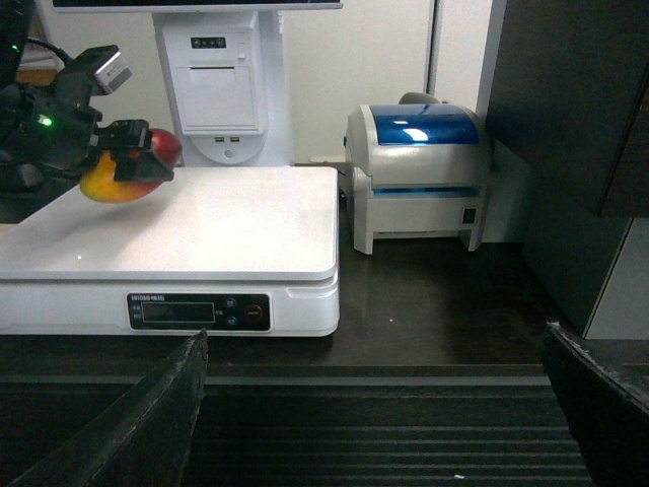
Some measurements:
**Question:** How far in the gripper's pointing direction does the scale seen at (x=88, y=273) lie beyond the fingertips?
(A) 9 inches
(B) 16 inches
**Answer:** A

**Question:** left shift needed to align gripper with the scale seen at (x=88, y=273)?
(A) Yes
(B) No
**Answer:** A

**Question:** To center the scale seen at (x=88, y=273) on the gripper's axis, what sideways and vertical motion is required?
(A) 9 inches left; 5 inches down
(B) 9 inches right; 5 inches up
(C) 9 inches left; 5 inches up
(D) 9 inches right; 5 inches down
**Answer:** A

